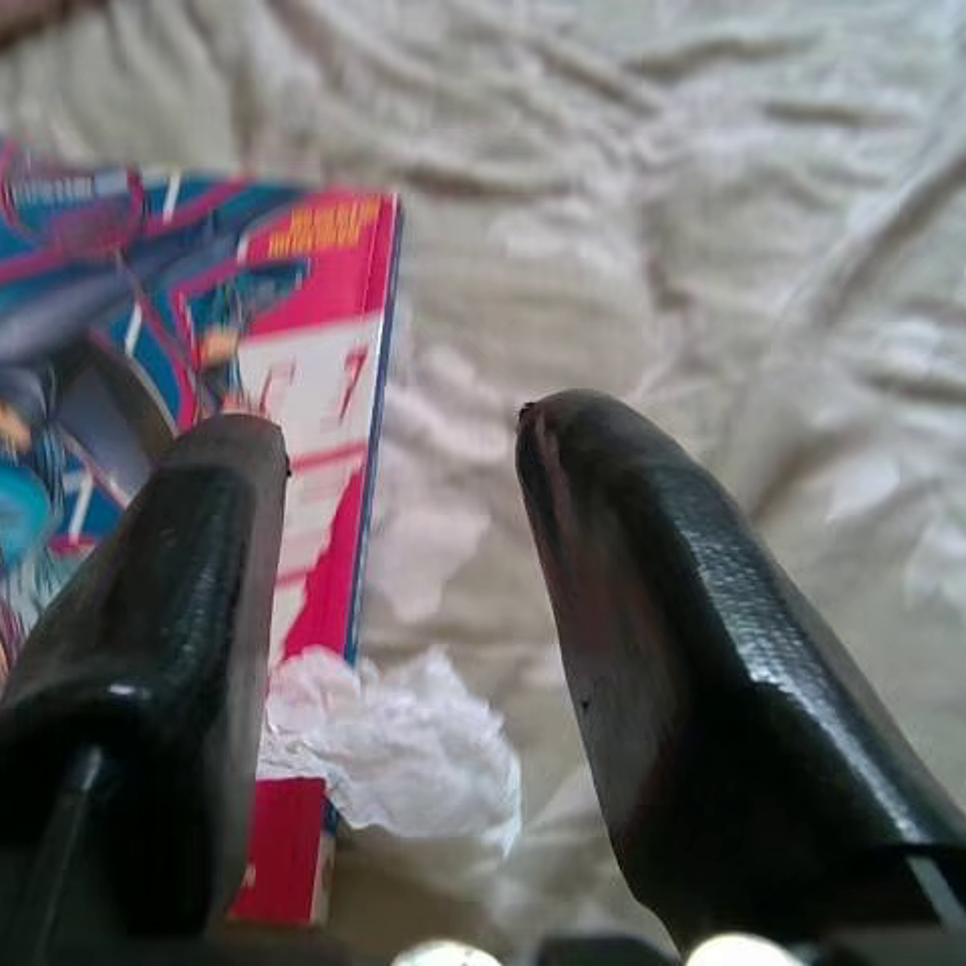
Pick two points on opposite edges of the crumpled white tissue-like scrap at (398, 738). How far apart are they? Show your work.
True span: about 3.7 cm
Edge pixels: (384, 832), (410, 661)
Span in the image = sqrt((410 - 384)^2 + (832 - 661)^2) = 173 px
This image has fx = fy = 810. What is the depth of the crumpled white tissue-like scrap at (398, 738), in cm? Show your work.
Distance = focal length * true span / span in the image = 810 * 3.7 / 173 = 17.3 cm
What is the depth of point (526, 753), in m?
0.18
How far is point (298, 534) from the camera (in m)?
0.20
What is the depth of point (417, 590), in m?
0.20
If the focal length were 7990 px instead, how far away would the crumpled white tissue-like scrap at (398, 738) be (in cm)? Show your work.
Distance = focal length * true span / span in the image = 7990 * 3.7 / 173 = 170.9 cm
